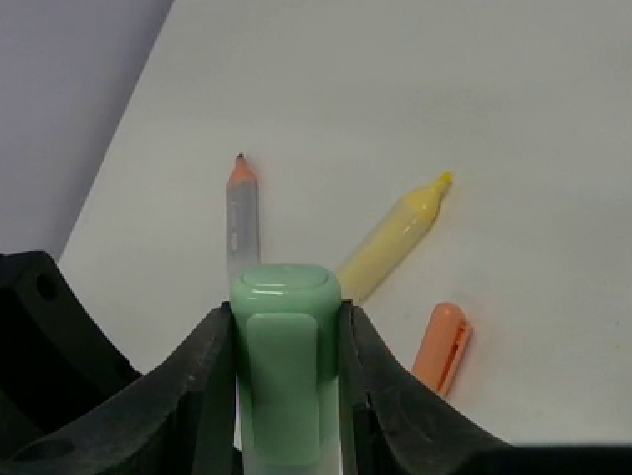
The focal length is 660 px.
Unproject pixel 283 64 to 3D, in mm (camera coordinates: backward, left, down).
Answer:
(-479, 24, -125)

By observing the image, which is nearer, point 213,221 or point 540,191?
point 540,191

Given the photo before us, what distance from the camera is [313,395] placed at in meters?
0.145

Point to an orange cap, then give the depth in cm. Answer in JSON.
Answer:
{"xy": [442, 345], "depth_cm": 29.3}

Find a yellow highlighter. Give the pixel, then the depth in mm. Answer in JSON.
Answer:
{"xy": [393, 236], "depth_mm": 345}

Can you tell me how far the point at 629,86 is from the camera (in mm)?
289

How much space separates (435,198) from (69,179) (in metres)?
0.440

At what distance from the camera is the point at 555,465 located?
0.110 ft

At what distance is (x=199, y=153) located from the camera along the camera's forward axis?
0.516 meters

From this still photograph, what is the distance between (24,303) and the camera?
16.1 cm

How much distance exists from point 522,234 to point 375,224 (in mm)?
89

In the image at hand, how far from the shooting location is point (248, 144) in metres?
0.475

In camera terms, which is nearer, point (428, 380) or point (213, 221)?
point (428, 380)

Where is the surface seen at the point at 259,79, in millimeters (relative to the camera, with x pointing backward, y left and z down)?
(-494, 42, -118)

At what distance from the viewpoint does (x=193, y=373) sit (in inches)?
4.13

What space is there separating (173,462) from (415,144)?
1.003ft

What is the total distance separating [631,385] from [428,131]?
0.171 m

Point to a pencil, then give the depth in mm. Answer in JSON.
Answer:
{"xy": [241, 211], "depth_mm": 449}

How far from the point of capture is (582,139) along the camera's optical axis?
11.68 inches

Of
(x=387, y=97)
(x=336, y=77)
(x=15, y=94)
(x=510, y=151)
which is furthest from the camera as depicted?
(x=15, y=94)
